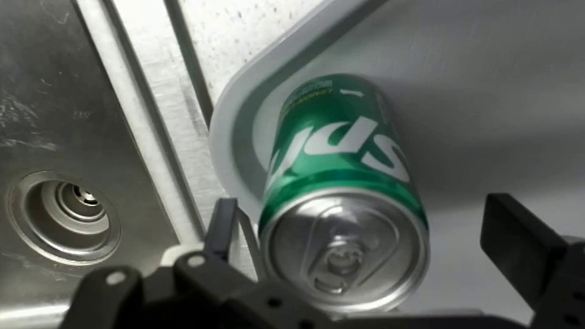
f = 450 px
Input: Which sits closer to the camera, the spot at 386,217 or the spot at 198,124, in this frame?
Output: The spot at 386,217, I think.
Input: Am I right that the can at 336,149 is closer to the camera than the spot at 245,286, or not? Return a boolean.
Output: False
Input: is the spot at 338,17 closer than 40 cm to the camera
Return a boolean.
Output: True
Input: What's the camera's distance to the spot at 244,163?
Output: Depth: 24.1 cm.
